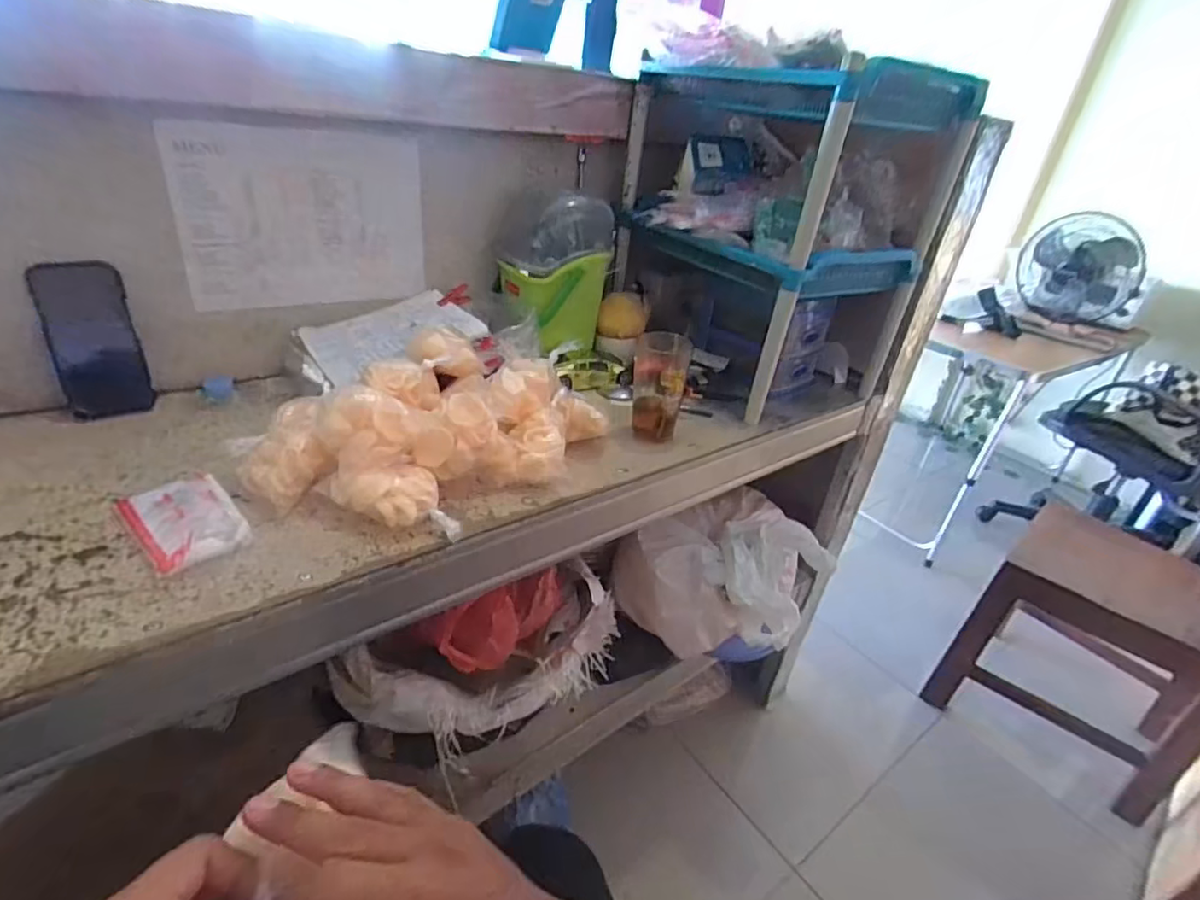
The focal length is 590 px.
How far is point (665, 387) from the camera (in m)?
0.727
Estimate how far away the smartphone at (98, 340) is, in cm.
64.7
